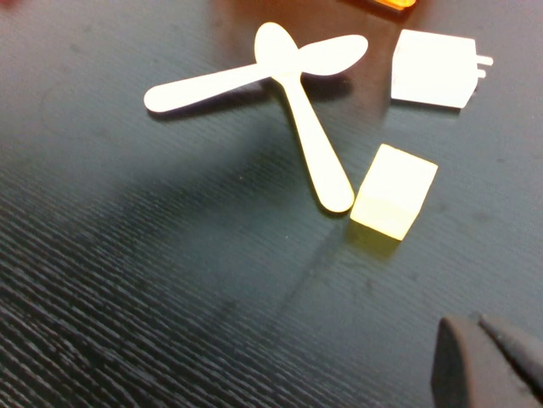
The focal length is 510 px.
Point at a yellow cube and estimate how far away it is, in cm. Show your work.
Location: (396, 183)
Edges: (376, 229), (409, 154)
Apparent size = √((409 - 376)² + (229 - 154)²) = 82 px
True size ≈ 4.9 cm
Distance = focal length · true size / apparent size = 510 · 4.9 / 82 = 30.5 cm
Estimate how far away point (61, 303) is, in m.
0.287
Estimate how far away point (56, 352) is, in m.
0.274
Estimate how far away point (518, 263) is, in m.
0.316
